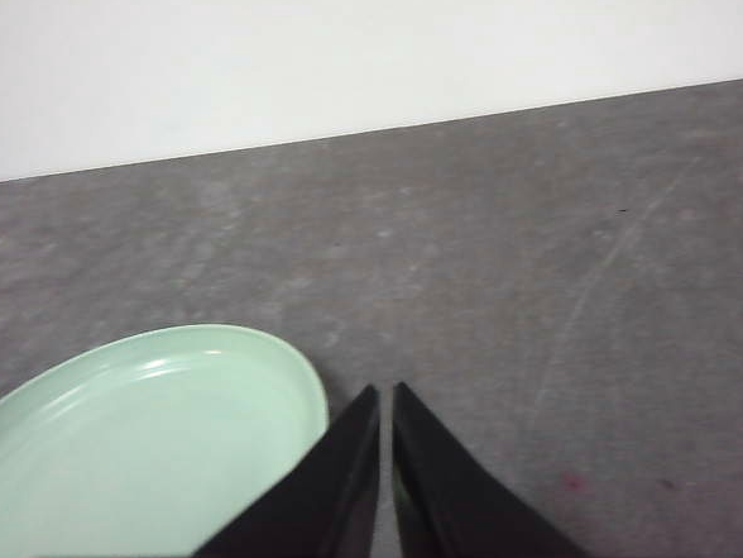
In the end effector frame, the vertical misalignment between the approach axis and the green plate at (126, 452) is 4.9 inches down.
Relative to the end effector, the green plate falls on the left.
In this image, the depth of the green plate is roughly 11.7 inches.
